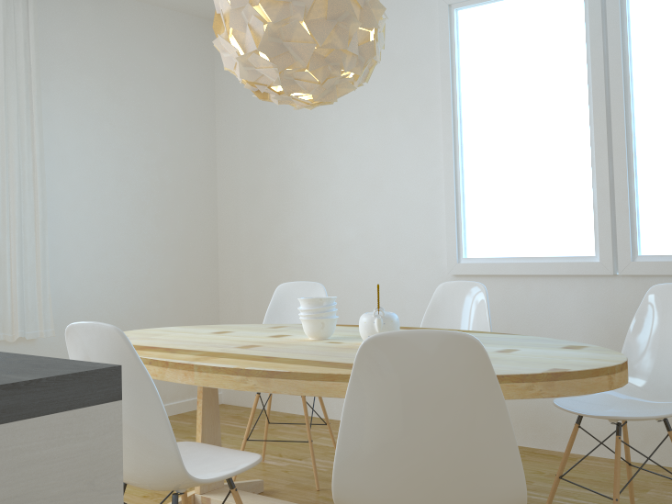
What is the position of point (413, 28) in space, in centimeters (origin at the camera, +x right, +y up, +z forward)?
(45, 131, 468)

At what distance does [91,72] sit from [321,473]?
2759 millimetres

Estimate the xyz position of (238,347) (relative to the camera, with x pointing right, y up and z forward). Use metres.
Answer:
(-0.35, -0.34, 2.93)

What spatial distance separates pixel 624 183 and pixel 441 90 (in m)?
1.16

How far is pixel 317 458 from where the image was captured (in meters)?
4.21

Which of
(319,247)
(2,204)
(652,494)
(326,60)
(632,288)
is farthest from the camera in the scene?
(319,247)

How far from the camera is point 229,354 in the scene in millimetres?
2735

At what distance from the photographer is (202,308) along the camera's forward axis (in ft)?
18.4

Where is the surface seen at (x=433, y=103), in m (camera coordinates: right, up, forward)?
(0.56, 0.85, 4.61)

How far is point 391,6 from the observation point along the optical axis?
15.6ft

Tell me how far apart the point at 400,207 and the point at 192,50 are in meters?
1.96

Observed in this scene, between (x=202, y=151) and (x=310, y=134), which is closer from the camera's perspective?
(x=310, y=134)

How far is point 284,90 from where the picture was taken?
284cm

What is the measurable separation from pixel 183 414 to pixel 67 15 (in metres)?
2.63

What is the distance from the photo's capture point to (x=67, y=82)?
4.79m

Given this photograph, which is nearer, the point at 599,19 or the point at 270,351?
the point at 270,351

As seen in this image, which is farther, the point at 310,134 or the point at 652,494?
the point at 310,134

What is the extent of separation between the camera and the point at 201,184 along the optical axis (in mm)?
5615

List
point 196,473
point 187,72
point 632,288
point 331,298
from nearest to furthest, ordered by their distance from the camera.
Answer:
point 196,473 < point 331,298 < point 632,288 < point 187,72

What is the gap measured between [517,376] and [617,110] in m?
2.19

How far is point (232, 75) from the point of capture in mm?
5611

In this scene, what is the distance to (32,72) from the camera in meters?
4.53

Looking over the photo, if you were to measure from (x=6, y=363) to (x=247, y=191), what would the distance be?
4.58 m
